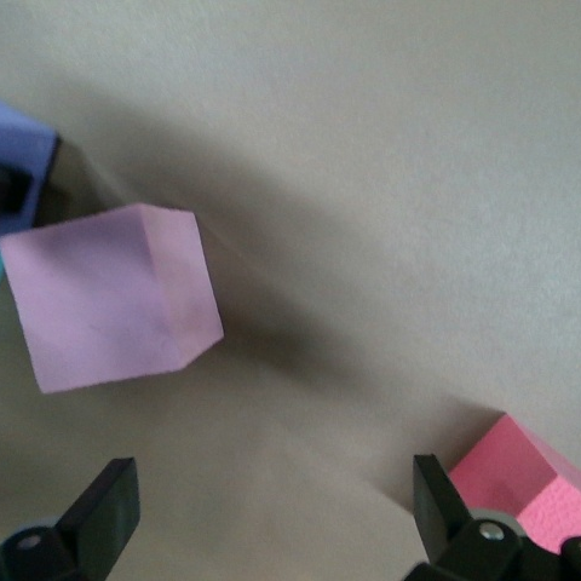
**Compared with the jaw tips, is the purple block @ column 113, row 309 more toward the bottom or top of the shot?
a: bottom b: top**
b

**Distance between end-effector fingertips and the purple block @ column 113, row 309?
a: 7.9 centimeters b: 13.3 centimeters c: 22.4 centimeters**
a

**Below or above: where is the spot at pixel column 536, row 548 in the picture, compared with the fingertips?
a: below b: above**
a

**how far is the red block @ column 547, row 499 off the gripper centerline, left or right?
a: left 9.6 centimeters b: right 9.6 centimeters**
b

